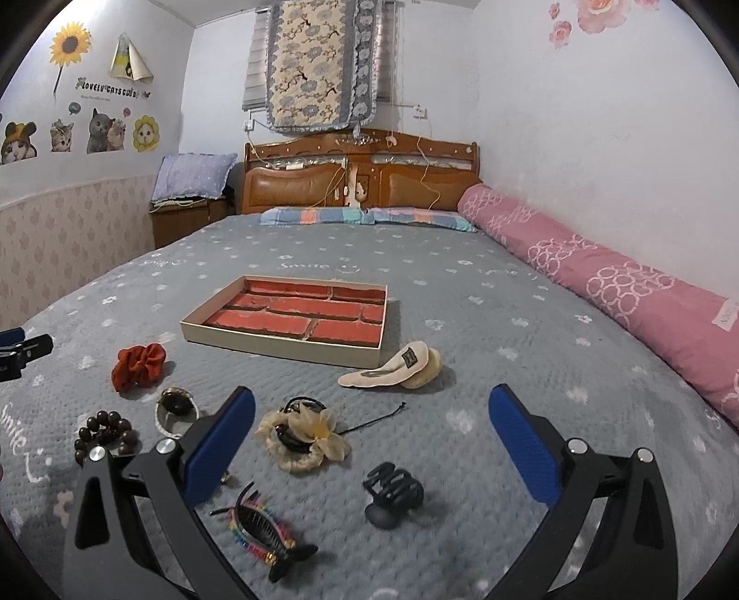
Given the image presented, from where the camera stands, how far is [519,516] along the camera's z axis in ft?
0.54

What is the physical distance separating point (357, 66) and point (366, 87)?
245 millimetres

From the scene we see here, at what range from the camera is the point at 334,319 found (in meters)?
0.50

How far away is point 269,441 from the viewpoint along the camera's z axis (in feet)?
0.73

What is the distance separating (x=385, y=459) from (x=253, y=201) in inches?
80.23

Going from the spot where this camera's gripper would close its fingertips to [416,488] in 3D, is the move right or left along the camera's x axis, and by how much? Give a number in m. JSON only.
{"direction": "right", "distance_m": 0.032}

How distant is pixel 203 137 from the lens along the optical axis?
1789 millimetres

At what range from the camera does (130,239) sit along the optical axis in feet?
4.72

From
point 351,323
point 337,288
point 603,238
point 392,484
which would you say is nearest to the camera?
point 392,484

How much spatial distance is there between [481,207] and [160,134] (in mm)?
2468

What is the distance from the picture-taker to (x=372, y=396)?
32.9cm

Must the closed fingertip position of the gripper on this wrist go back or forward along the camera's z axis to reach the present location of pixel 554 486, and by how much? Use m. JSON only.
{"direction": "back", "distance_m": 0.074}

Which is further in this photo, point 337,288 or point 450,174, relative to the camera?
point 450,174

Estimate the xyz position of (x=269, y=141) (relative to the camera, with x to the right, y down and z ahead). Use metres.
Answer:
(-0.783, -1.253, 1.850)

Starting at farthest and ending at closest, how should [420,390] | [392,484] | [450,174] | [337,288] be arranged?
[450,174], [337,288], [420,390], [392,484]

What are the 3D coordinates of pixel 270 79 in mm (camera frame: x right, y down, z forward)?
(-750, -1680, 1553)

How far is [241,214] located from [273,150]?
54.7cm

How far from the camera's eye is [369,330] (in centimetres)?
47.4

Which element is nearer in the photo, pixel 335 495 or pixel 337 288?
pixel 335 495

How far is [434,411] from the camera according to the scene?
0.30m

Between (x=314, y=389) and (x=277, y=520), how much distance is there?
0.583 feet

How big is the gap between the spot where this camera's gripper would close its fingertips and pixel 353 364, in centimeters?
25.5

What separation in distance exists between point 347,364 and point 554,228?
41.53 inches

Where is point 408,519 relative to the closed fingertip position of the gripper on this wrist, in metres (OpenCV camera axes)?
(0.029, 0.137, 0.049)

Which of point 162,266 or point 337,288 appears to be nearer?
point 337,288

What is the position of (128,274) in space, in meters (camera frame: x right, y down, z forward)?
(-0.816, -0.095, 0.696)

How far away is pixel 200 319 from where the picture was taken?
0.44 metres
